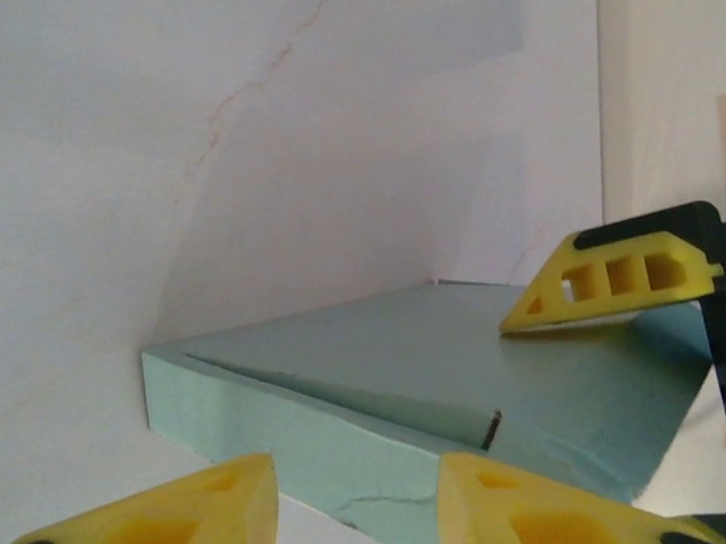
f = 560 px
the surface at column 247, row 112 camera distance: 23 cm.
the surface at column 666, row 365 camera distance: 18 cm.
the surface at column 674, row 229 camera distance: 16 cm.
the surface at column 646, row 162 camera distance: 69 cm.
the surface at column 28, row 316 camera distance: 16 cm.
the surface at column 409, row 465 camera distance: 12 cm.
